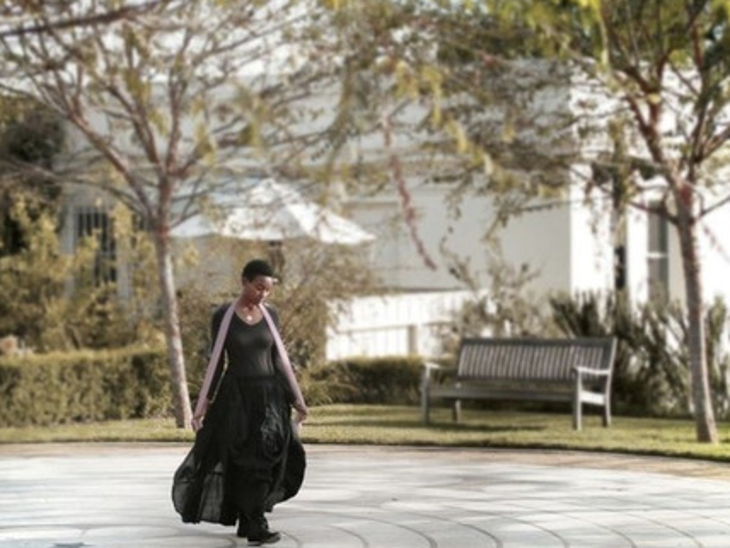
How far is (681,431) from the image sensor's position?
1942 centimetres

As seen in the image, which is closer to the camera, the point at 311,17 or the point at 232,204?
the point at 311,17

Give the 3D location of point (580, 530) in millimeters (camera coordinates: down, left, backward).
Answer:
(1621, -1364, -12141)

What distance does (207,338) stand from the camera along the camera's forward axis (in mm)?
19547

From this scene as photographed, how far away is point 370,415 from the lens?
68.1 ft

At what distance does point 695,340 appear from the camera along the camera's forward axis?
59.5 feet

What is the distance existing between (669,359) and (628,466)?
241 inches

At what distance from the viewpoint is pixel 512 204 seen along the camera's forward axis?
61.0 feet

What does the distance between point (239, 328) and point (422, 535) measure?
1.72 metres

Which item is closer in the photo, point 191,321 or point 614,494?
point 614,494

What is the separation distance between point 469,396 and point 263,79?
13.4 ft

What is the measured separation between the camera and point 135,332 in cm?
2244

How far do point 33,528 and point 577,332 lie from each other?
11396 mm

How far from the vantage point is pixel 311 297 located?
822 inches

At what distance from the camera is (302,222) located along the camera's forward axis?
2008 cm

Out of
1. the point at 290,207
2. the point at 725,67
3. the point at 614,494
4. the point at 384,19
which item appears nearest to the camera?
the point at 384,19

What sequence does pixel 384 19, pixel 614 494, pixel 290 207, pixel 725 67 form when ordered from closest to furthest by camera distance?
pixel 384 19
pixel 614 494
pixel 725 67
pixel 290 207

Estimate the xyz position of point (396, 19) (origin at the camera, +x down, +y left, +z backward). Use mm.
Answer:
(-975, -121, -7305)

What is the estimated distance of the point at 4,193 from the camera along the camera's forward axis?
22138 mm

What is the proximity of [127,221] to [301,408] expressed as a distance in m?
11.3

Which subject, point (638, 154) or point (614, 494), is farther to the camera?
point (638, 154)

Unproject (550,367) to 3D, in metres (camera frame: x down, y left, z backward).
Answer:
(0.97, -1.91, -19.83)

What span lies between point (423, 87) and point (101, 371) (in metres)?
13.2
